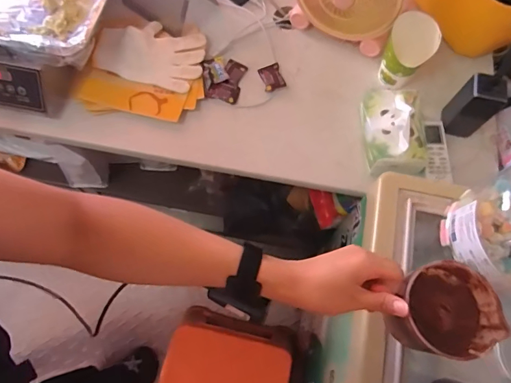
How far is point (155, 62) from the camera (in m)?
0.743
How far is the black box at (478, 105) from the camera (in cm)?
68.3
